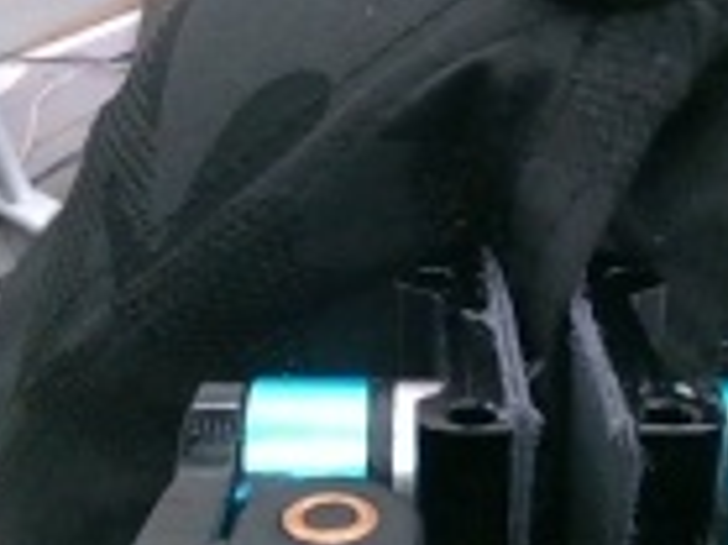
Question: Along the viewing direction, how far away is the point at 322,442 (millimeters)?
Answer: The z-distance from the camera to the point at 322,442 is 84 mm.

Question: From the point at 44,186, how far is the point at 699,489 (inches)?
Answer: The point at 699,489 lies at a distance from the point at 44,186 of about 75.4 in.

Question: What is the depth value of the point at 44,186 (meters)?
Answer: The point at 44,186 has a depth from the camera of 1.908 m.

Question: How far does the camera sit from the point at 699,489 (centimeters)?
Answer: From where the picture was taken, the point at 699,489 is about 8.1 cm away.

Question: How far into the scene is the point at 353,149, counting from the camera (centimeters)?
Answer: From the lens, the point at 353,149 is about 9.8 cm away.

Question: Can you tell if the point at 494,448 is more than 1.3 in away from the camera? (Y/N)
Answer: Y

